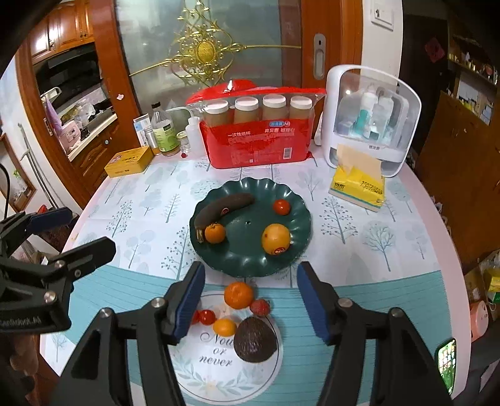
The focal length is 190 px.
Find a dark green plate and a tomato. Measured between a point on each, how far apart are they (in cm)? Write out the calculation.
Dark green plate: pixel (240, 255), depth: about 34.5 cm
Tomato: pixel (282, 207), depth: about 38.1 cm
Difference across the image: about 12.1 cm
Depth difference = 38.1 - 34.5 = 3.6 cm
Distance = sqrt(difference across the image^2 + depth difference^2) = sqrt(12.1^2 + 3.6^2) = 12.6 cm
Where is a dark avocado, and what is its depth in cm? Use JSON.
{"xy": [256, 343], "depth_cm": 20.5}
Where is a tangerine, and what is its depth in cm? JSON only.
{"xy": [238, 295], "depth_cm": 26.9}
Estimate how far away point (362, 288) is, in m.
0.283
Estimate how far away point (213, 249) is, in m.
0.351
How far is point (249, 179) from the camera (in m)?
0.444
